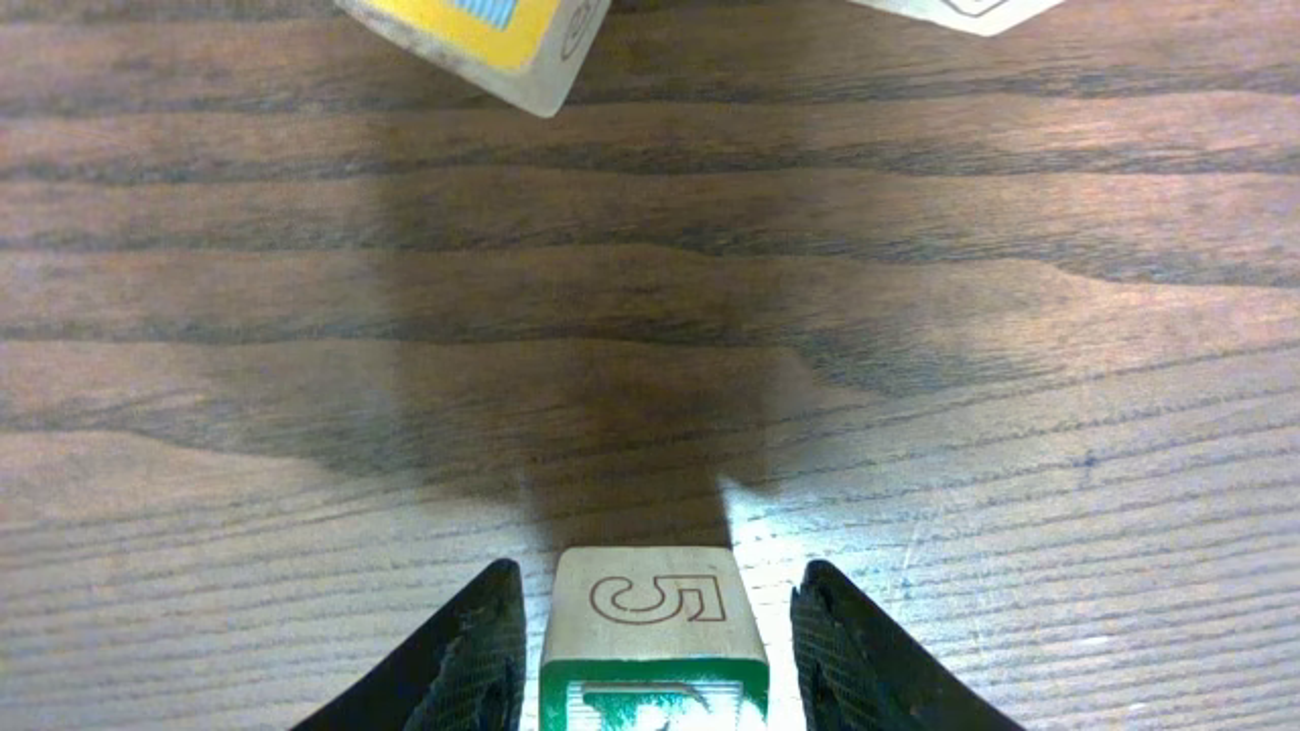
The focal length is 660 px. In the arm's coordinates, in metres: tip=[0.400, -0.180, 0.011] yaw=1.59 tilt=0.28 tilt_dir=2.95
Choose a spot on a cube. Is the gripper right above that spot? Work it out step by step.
Cube: pixel (653, 650)
Spot straight below the gripper: (648, 600)
Offset right in the picture ≈ 0.000 m
Offset up in the picture ≈ -0.001 m
Picture right, in the arm's axes = (cos(yaw), sin(yaw)) = (cos(1.59), sin(1.59)) = (-0.019, 1.000)
Picture up, in the arm's axes = (-sin(yaw), cos(yaw)) = (-1.000, -0.019)
Move = offset right * picture right + offset up * picture up = 0.000 * (-0.019, 1.000) + (-0.001) * (-1.000, -0.019) = (0.001, 0.000) m
New position = tip + move = (0.400, -0.180) + (0.001, 0.000) = (0.401, -0.180) m
Length of the move = sqrt(0.001^2 + 0.000^2) = 0.001 m
Lined up (within 0.02 m)? 0.001 < 0.02, so yes
